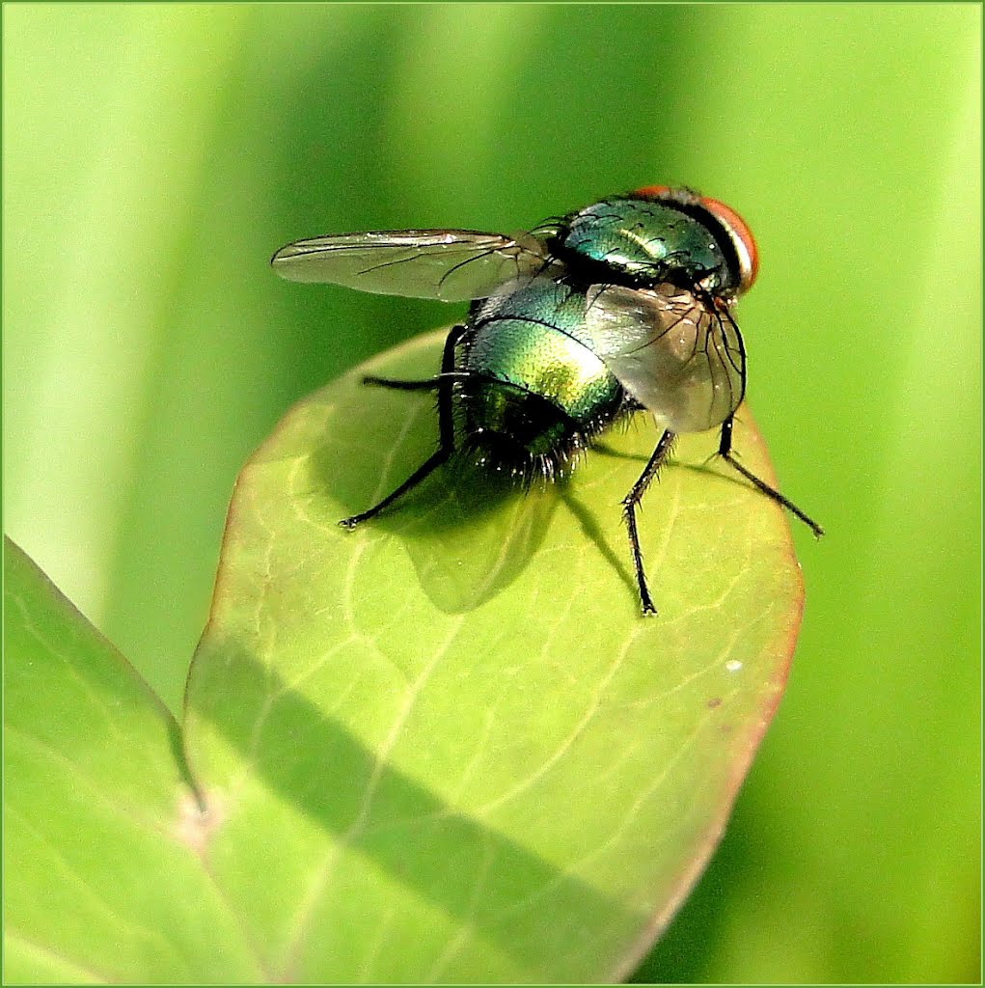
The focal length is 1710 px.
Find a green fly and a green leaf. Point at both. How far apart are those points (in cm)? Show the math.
Green fly: pixel (571, 332), depth ≈ 3.6 cm
Green leaf: pixel (478, 697), depth ≈ 3.0 cm
Difference in the image plane ≈ 0.7 cm
Depth difference = 3.6 - 3.0 = 0.6 cm
Straight-line distance = √(difference in the image plane² + depth difference²) = √(0.7² + 0.6²) = 0.9 cm
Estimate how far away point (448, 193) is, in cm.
4.8
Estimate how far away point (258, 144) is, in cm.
4.9
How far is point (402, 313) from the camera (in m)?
0.048
